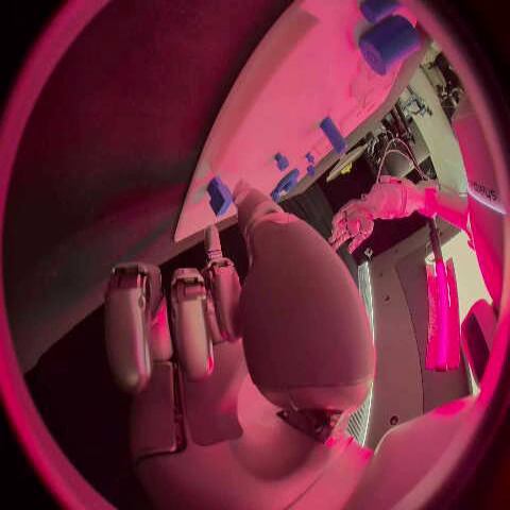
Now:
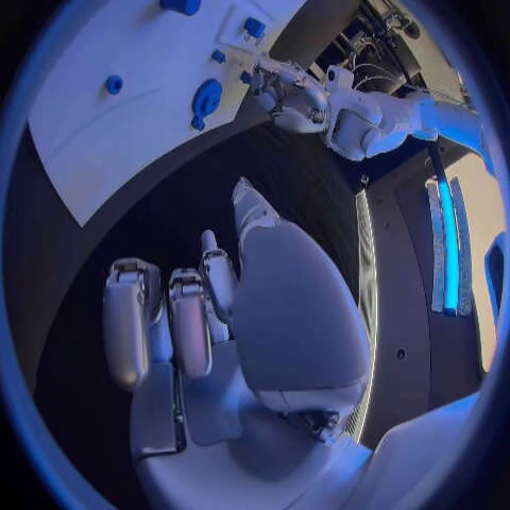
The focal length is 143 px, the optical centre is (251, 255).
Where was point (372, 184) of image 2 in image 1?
[375, 258]
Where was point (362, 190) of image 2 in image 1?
[365, 262]
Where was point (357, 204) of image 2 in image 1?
[359, 275]
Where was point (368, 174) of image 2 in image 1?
[372, 248]
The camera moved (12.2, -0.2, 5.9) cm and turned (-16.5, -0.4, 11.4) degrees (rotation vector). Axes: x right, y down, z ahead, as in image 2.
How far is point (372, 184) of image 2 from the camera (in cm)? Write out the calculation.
Same point in image 1: (375, 258)
Lens distortion: too large to triangulate
Estimated depth ≈ 192.5 cm
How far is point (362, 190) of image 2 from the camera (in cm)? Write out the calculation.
Same point in image 1: (365, 262)
Lens distortion: too large to triangulate
Estimated depth ≈ 208.0 cm
